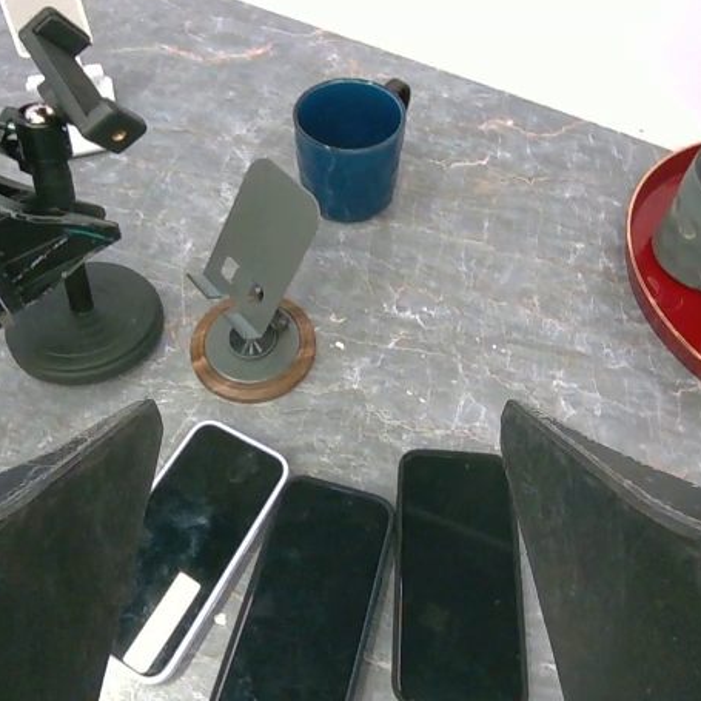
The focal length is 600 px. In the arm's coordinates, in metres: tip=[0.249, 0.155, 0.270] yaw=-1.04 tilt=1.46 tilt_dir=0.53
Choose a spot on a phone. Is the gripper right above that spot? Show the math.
Phone: pixel (311, 597)
Where the gripper would land: (338, 601)
Offset right in the picture ≈ -0.015 m
Offset up in the picture ≈ 0.002 m
Picture right, in the arm's axes = (cos(yaw), sin(yaw)) = (cos(-1.04), sin(-1.04)) = (0.506, -0.862)
Picture up, in the arm's axes = (-sin(yaw), cos(yaw)) = (0.862, 0.506)
Move = offset right · picture right + offset up · picture up = -0.015 · (0.506, -0.862) + 0.002 · (0.862, 0.506) = (-0.006, 0.014) m
New position = tip + move = (0.249, 0.155) + (-0.006, 0.014) = (0.243, 0.169) m
Length of the move = √((-0.006)² + 0.014²) = 0.015 m
Lined up (within 0.02 m)? 0.015 < 0.02, so yes
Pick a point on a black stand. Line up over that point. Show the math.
Black stand: pixel (91, 327)
Where the gripper would land: (338, 601)
Offset right in the picture ≈ -0.179 m
Offset up in the picture ≈ 0.184 m
Picture right, in the arm's axes = (cos(yaw), sin(yaw)) = (cos(-1.04), sin(-1.04)) = (0.506, -0.862)
Picture up, in the arm's axes = (-sin(yaw), cos(yaw)) = (0.862, 0.506)
Move = offset right · picture right + offset up · picture up = -0.179 · (0.506, -0.862) + 0.184 · (0.862, 0.506) = (0.068, 0.247) m
New position = tip + move = (0.249, 0.155) + (0.068, 0.247) = (0.317, 0.402) m
Length of the move = √(0.068² + 0.247²) = 0.256 m
Lined up before moving (within 0.02 m)? 0.256 ≥ 0.02, so no
